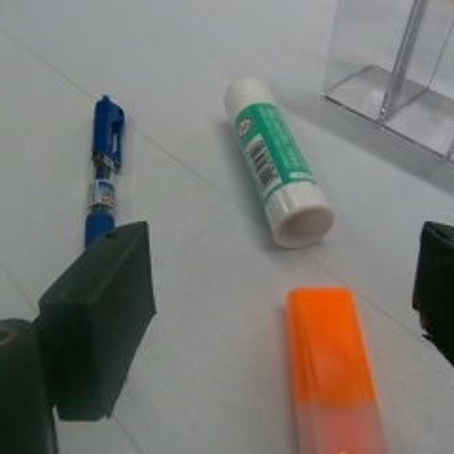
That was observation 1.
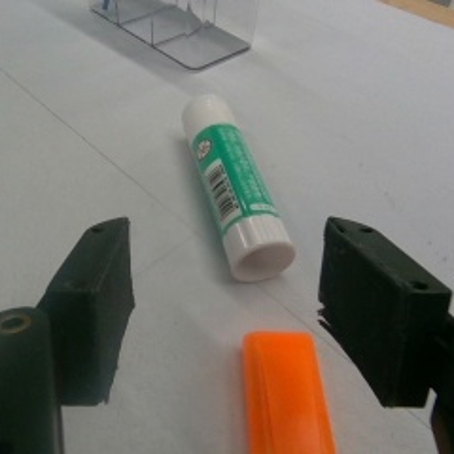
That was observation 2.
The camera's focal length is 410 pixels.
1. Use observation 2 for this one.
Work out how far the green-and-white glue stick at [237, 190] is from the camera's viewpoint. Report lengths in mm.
164mm or so.
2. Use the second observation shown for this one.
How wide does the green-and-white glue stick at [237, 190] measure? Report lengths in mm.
23mm or so.
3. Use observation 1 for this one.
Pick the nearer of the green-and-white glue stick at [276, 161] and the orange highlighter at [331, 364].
The orange highlighter is nearer.
